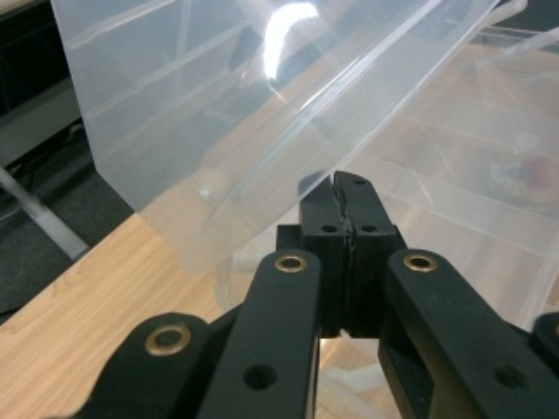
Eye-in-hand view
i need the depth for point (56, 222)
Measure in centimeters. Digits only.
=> 146.6
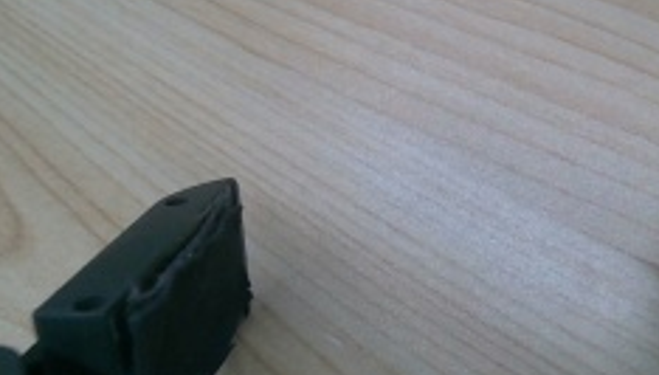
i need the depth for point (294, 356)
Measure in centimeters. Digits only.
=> 10.4
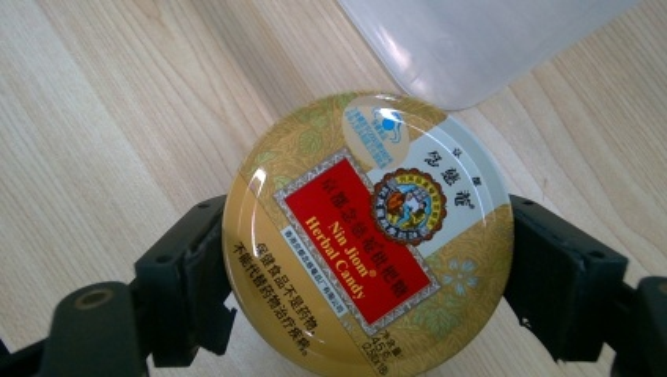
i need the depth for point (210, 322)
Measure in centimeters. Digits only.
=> 7.3
